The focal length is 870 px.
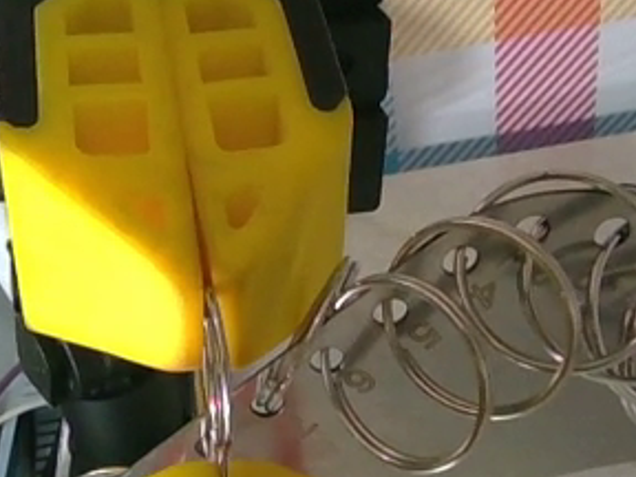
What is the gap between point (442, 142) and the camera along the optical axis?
0.78 m

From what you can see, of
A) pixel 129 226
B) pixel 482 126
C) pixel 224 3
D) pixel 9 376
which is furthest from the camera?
pixel 482 126

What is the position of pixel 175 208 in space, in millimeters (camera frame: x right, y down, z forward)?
(-18, -4, 106)

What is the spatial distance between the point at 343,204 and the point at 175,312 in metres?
0.03

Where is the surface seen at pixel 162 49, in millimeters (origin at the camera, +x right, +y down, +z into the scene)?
(-23, -28, 124)

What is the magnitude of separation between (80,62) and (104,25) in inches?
0.51

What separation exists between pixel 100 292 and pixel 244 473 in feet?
0.11

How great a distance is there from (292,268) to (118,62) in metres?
0.04

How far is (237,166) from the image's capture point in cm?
11.2

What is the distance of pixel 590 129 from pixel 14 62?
73.4 centimetres

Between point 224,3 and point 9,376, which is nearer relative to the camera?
point 224,3

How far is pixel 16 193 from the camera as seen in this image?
11.1cm

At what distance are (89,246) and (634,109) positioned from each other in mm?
755

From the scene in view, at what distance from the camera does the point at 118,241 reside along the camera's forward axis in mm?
104

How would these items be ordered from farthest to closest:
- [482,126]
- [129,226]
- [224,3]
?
1. [482,126]
2. [224,3]
3. [129,226]

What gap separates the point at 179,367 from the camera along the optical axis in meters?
0.11

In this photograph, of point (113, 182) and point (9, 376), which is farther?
point (9, 376)

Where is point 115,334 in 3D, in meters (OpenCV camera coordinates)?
(-0.026, 0.012, 0.111)

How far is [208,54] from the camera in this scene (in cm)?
12.6

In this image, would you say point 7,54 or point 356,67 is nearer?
point 7,54

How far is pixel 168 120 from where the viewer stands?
0.12 meters

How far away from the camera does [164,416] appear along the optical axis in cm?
43.7

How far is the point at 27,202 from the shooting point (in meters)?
0.11
